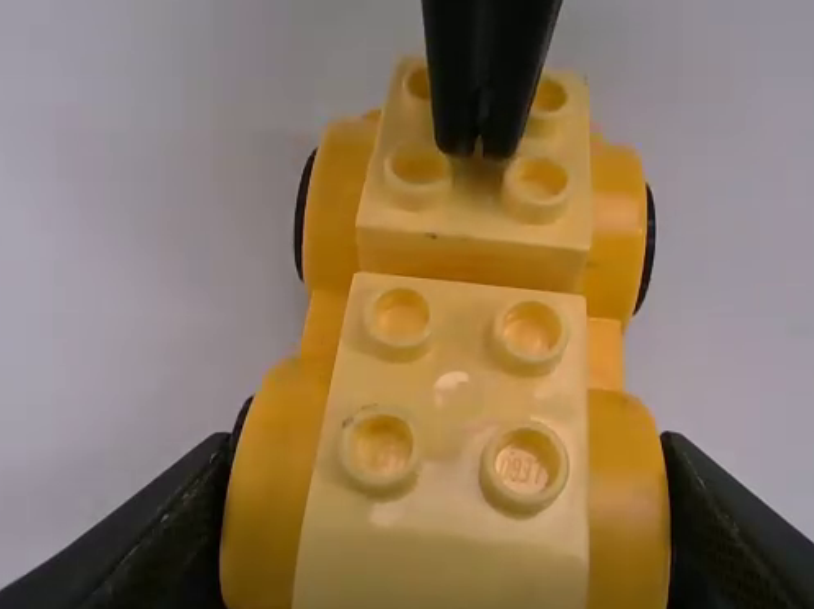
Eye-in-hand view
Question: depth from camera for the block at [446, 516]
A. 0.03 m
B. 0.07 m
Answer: B

